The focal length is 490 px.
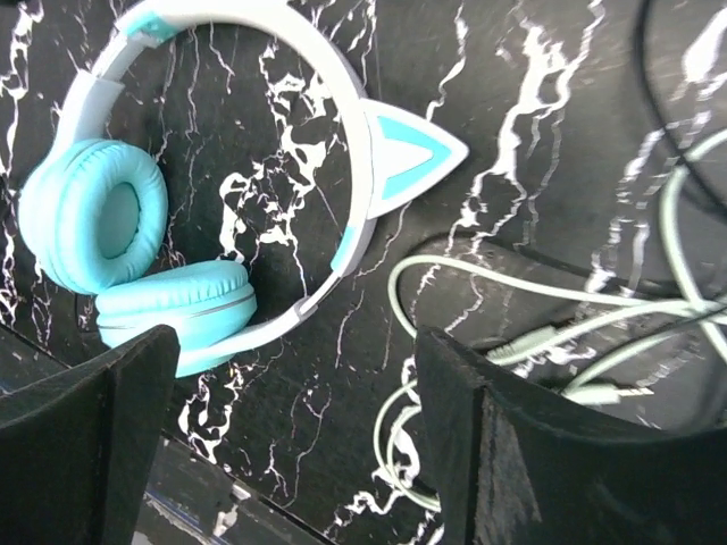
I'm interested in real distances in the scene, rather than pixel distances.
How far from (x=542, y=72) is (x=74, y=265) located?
0.799 ft

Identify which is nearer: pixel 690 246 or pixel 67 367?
pixel 690 246

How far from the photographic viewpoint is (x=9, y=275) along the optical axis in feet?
1.25

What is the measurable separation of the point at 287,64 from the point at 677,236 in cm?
19.8

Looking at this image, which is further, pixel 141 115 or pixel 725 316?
pixel 141 115

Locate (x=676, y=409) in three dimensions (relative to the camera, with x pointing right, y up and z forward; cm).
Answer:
(14.4, -6.3, 23.8)

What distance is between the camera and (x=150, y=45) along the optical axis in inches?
10.24

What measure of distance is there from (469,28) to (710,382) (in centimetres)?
18.9

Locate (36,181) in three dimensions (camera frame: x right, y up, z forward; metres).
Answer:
(-0.173, 0.049, 0.245)

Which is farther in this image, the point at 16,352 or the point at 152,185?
the point at 16,352

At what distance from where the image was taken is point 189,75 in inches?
10.81

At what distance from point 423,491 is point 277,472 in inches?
4.07

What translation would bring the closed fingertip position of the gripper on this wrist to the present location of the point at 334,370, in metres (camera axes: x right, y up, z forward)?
(0.003, -0.040, 0.150)

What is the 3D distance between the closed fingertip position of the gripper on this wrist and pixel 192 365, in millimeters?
126

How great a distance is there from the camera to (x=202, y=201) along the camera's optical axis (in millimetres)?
296

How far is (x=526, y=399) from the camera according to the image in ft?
0.29

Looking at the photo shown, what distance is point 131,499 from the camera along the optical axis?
0.318 ft

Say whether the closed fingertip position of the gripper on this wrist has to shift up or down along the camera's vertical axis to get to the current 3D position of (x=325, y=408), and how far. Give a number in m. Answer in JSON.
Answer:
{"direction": "down", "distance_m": 0.066}

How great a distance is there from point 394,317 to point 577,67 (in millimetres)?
145

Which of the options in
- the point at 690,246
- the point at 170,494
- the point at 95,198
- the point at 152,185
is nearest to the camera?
the point at 690,246

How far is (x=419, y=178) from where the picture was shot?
0.22m

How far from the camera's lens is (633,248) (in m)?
0.23

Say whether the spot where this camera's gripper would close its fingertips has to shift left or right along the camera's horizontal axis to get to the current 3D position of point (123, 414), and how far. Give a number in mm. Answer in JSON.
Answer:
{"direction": "left", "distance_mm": 26}

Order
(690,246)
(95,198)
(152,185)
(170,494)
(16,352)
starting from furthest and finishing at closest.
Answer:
(16,352), (170,494), (152,185), (95,198), (690,246)

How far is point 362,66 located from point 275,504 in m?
0.30

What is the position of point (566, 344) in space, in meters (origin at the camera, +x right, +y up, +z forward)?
(0.097, -0.035, 0.246)

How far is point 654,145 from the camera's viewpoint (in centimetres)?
21.2
